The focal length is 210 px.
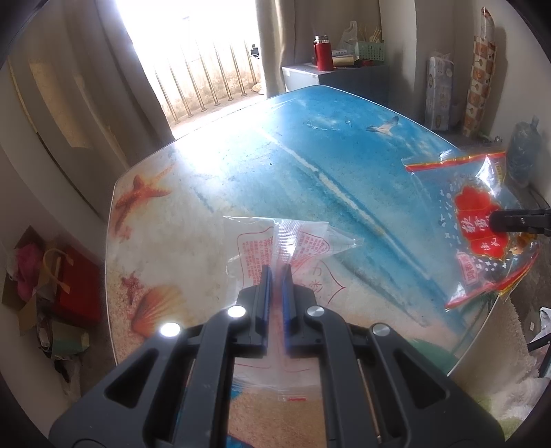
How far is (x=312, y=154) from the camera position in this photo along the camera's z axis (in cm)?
29.6

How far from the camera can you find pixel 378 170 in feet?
0.84

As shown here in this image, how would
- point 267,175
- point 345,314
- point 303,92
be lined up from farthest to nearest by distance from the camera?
1. point 303,92
2. point 267,175
3. point 345,314

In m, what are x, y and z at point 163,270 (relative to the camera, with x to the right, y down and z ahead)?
(-0.134, 0.059, 0.217)

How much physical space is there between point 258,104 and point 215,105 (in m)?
1.80

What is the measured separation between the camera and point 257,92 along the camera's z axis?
6.307 ft

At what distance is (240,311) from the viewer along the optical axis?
0.254ft

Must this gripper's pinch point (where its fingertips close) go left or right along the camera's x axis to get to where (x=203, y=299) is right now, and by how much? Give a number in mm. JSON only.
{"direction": "left", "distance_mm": 73}

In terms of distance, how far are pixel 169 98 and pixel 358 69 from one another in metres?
1.75

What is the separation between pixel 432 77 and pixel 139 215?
5.149 ft

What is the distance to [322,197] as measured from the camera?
244mm

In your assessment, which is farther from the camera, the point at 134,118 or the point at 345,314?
the point at 134,118

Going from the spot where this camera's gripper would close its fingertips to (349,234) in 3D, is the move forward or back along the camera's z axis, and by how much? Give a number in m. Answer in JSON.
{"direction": "forward", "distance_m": 0.078}

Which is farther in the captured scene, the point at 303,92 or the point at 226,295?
the point at 303,92

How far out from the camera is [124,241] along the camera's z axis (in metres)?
0.26

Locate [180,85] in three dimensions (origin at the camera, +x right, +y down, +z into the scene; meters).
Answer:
(-0.945, -1.305, 1.611)

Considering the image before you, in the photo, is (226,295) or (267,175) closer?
(226,295)

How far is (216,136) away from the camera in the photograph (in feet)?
1.27

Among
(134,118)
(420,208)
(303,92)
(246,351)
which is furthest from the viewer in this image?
(134,118)

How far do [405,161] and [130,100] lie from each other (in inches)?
41.09

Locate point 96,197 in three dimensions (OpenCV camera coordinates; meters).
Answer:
(-1.046, -0.124, 0.886)

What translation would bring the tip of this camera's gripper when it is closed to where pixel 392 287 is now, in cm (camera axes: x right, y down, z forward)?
(10.5, 2.7, 3.6)

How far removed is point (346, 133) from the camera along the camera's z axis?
0.32 meters

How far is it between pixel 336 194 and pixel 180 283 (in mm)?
203

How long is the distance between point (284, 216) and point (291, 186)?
0.157ft

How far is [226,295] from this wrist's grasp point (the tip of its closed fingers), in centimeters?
8.5

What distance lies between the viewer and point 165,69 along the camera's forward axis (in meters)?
1.40
